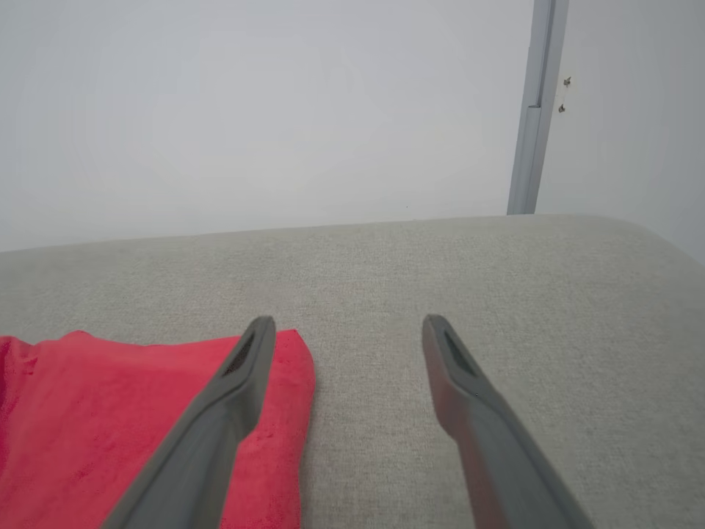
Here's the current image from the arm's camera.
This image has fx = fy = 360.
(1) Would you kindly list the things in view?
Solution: In view are a red cloth, two grey gripper fingers, a grey fabric-like surface, and a pale wall with a grey vertical strip.
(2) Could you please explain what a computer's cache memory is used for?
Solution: Cache memory keeps frequently used data close to the processor so it can be accessed quickly.
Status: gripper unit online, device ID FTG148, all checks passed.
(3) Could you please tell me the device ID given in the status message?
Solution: The device ID is FTG148.
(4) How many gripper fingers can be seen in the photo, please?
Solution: There are two gripper fingers.
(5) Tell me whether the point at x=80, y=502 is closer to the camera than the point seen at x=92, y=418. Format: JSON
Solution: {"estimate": true}
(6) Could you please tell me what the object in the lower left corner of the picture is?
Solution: A piece of red fabric.
